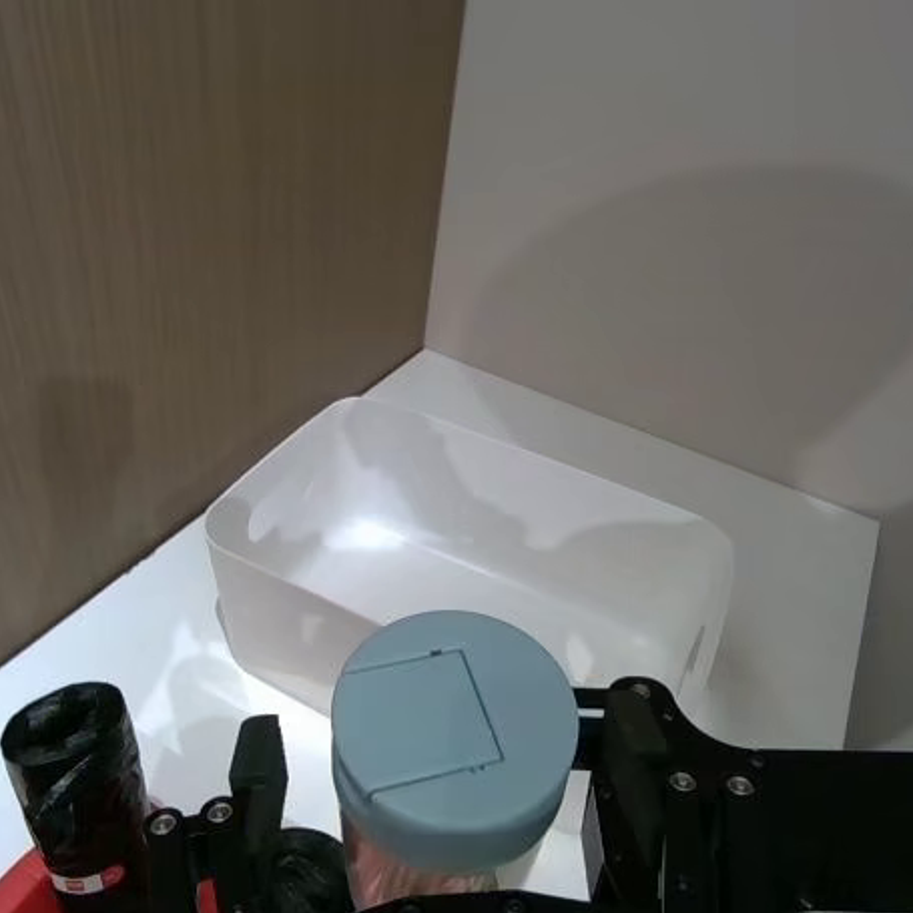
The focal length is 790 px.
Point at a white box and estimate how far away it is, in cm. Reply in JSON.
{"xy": [384, 512], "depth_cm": 64.0}
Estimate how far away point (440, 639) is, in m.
0.184
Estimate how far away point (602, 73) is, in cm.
65.9
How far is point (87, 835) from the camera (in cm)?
30.8
